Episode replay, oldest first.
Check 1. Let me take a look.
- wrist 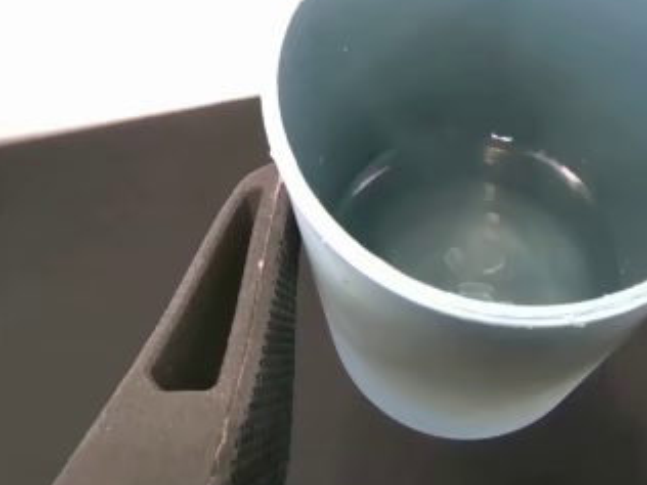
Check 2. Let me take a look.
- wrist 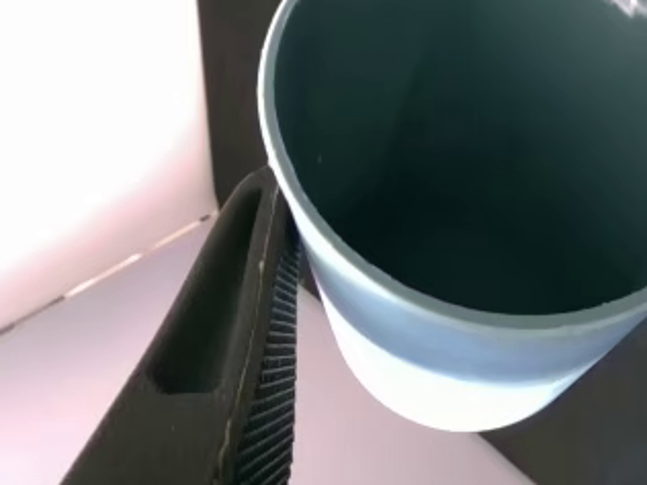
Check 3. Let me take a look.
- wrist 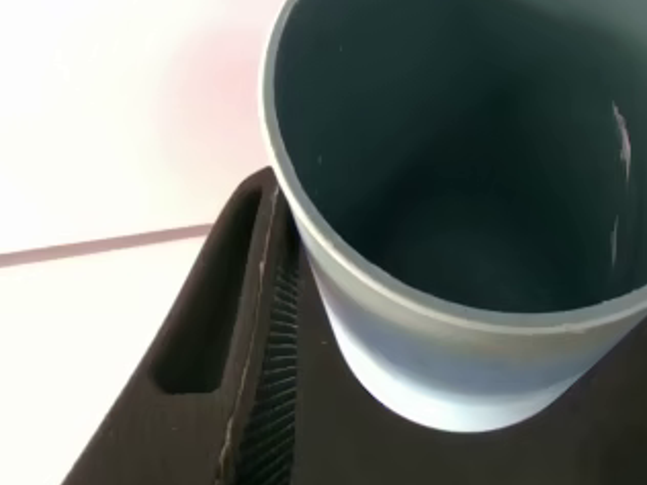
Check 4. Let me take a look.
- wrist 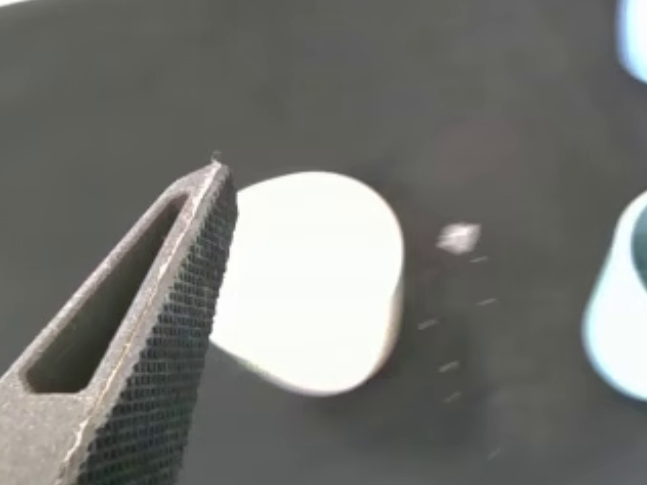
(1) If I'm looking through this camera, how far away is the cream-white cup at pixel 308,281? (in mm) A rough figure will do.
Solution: 282mm or so.
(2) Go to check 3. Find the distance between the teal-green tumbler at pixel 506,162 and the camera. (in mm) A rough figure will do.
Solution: 150mm or so.
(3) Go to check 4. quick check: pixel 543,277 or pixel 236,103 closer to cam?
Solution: Pixel 543,277 is nearer the lens.
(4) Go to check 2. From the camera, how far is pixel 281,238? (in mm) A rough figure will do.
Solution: Maybe 105mm.
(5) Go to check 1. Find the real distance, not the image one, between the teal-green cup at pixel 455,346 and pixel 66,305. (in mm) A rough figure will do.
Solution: Close to 289mm.
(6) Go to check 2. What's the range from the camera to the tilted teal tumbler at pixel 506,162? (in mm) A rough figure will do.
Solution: About 148mm from the camera.
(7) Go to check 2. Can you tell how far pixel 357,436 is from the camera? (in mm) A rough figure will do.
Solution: Approximately 478mm.
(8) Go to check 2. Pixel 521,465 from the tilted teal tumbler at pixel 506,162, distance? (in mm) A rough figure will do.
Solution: About 365mm apart.
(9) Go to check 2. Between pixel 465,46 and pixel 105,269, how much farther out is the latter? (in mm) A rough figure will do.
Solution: 461mm more distance.
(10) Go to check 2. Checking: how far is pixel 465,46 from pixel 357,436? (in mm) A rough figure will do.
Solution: Looks like 394mm.
